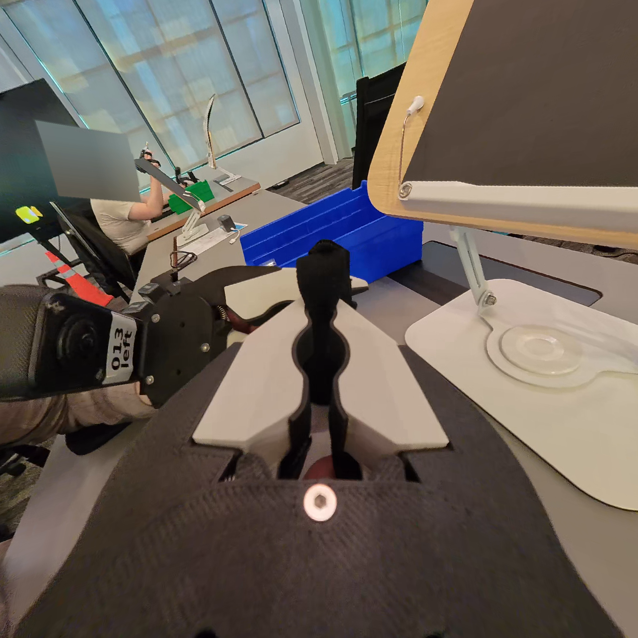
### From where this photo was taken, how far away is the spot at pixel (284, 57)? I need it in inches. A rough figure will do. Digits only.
162

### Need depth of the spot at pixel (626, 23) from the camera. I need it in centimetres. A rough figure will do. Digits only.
14

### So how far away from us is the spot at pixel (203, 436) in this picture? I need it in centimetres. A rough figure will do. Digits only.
6

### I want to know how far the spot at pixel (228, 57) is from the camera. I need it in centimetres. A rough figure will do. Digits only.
391

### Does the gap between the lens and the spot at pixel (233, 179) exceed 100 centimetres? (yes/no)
yes

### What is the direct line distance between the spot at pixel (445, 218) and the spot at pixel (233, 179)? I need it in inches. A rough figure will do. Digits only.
90

